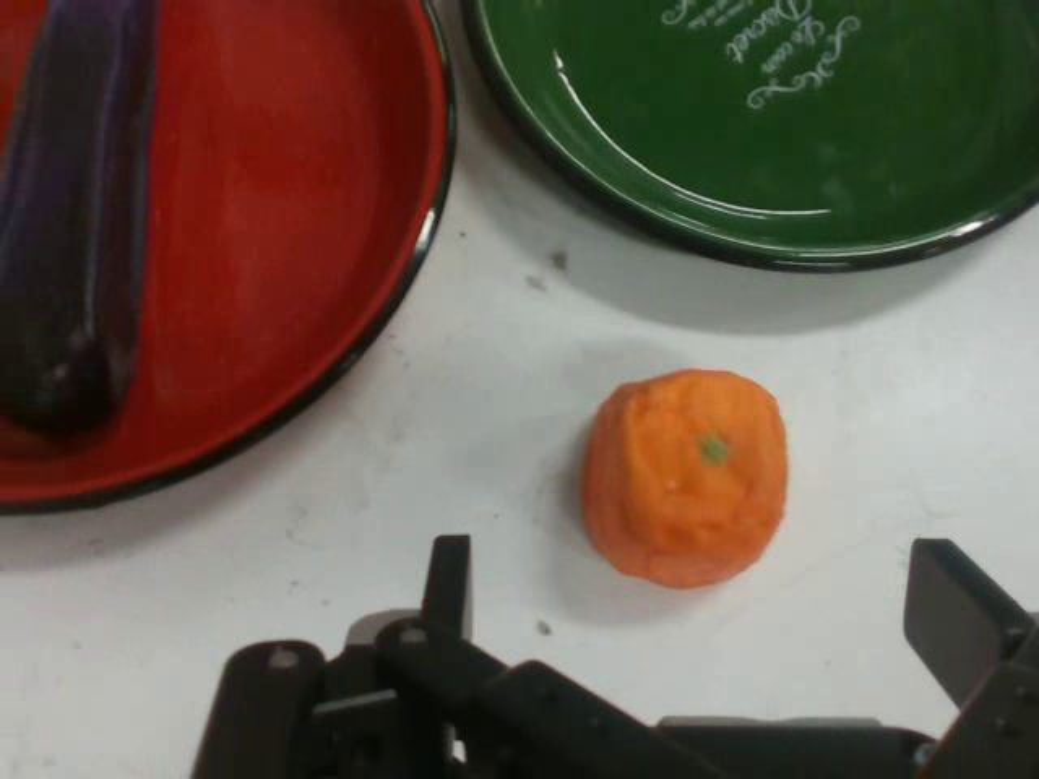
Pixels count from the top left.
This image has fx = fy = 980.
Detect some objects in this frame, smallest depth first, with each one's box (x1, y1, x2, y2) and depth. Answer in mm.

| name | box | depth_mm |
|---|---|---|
| purple eggplant | [0, 0, 157, 437] | 298 |
| red plate | [0, 0, 455, 511] | 337 |
| green plate | [464, 0, 1039, 271] | 340 |

